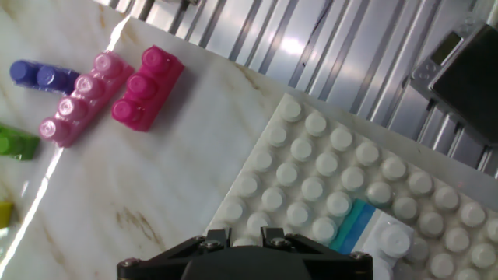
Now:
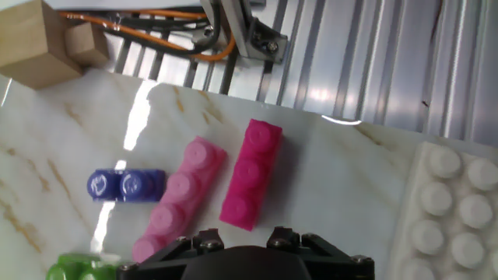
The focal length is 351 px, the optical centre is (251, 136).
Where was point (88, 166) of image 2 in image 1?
[15, 54]
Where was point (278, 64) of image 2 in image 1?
[193, 5]
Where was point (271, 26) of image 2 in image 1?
out of view
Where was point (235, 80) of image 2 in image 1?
[154, 10]
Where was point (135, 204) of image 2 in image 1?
[48, 92]
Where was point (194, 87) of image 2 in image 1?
[118, 9]
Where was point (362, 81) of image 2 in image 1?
[258, 35]
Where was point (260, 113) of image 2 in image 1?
[169, 43]
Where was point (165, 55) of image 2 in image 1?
out of view
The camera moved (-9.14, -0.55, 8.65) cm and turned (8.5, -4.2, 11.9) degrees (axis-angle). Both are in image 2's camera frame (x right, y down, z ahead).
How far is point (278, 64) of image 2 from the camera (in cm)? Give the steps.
In image 1: (193, 5)
Lens distortion: small
Without the rotation = (193, 5) rotated by (-8.5, 4.2, -11.9) degrees = (202, 74)
Disparity in x = 202 − 278 = -76 px
Pixels from centre = 202 − 251 = -49 px
Depth = (focal length × move right − pixels from centre × move ahead) / disparity = (351 × (-9.14) − (-49) × 8.65) / (-76) = (-3208.14 − (-423.85)) / (-76) = -2784.29 / (-76) = 36.6 cm
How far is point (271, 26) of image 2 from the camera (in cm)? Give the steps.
In image 1: out of view, so can't triangulate
Depth by eye ≈ 37.6 cm
